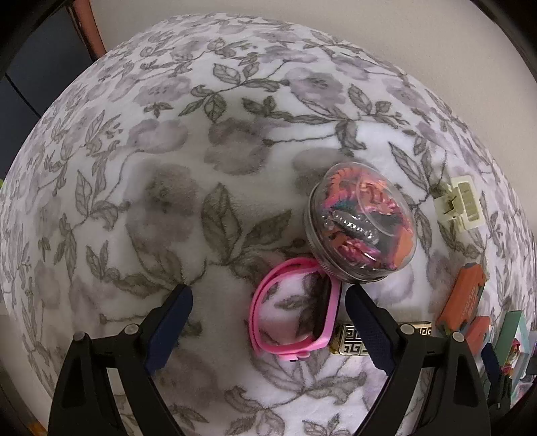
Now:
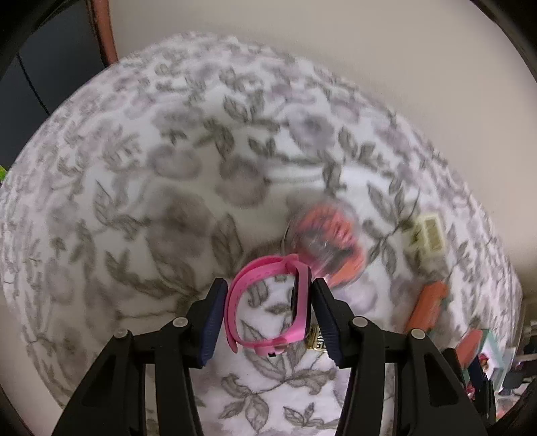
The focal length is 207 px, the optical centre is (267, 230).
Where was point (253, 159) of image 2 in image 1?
[249, 121]
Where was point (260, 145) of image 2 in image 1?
[257, 104]
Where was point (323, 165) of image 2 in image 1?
[335, 121]
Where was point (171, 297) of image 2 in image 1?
[155, 295]
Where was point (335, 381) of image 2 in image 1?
[365, 386]
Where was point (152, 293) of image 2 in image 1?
[135, 291]
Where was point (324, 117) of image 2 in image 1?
[329, 75]
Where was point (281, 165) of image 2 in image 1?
[284, 123]
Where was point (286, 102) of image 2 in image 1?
[284, 62]
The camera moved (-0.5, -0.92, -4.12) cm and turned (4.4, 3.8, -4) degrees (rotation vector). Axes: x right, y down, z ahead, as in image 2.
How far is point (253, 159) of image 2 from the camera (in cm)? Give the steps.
Match in image 1: (249, 121)
Lens distortion: too large to triangulate
Depth by eye ≈ 20.0 cm
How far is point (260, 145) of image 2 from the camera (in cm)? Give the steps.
Match in image 1: (257, 104)
Lens distortion: too large to triangulate
Depth by eye ≈ 20.8 cm
